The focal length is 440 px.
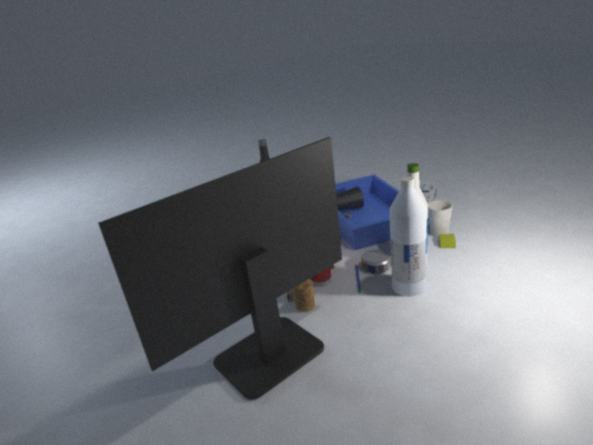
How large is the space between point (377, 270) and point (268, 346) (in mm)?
429

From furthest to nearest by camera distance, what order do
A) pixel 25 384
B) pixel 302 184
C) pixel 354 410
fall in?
1. pixel 25 384
2. pixel 302 184
3. pixel 354 410

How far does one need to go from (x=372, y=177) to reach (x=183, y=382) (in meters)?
1.07

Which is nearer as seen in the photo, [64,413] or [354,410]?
[354,410]

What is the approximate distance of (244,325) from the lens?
1127mm

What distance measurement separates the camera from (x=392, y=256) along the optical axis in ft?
3.73

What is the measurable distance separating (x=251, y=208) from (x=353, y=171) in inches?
48.00

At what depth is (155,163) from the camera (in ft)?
8.23

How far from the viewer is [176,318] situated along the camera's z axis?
824 mm

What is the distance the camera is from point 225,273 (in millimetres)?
869

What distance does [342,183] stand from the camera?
170.4 cm

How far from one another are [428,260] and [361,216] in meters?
0.36

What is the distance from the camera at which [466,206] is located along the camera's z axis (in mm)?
1567

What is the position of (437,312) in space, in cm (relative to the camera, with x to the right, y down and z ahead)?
(34.5, 22.1, 108.1)

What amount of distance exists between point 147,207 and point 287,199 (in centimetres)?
29.8

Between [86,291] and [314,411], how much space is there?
86.4 centimetres

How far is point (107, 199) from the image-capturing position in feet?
6.82

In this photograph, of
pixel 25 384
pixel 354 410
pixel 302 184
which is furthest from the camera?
pixel 25 384

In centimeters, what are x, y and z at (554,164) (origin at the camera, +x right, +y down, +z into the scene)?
(105.1, -23.6, 180.1)

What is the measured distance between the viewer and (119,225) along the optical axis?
2.318 feet

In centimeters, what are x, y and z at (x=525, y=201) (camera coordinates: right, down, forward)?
(80.0, -7.3, 154.3)

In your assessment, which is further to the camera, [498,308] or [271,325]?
[498,308]
